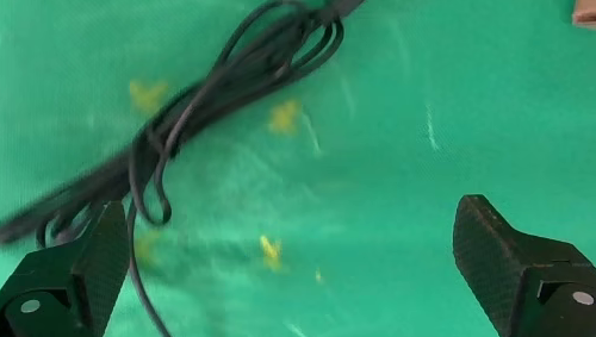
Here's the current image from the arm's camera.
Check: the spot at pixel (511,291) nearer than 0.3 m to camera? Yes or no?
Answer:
yes
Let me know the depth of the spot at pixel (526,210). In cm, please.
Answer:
I'd say 29.2 cm.
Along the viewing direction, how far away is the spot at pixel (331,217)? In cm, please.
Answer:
The depth is 25.3 cm.
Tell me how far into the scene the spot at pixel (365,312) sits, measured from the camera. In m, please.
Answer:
Looks like 0.272 m.
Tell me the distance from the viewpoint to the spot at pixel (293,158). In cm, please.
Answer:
Somewhere near 24.0 cm.
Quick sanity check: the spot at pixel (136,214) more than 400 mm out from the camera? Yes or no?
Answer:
no
